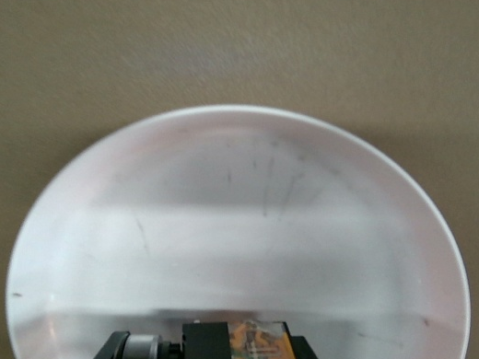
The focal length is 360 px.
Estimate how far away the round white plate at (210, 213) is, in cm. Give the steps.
Real size: about 16.7 cm
Edges: (16, 244), (460, 257)
Apparent size = sqrt((460 - 16)^2 + (257 - 244)^2) = 444 px
Distance from the camera = focal length * real size / apparent size = 360 * 16.7 / 444 = 13.5 cm
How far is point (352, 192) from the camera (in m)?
0.137
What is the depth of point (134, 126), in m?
0.122
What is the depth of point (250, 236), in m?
0.148
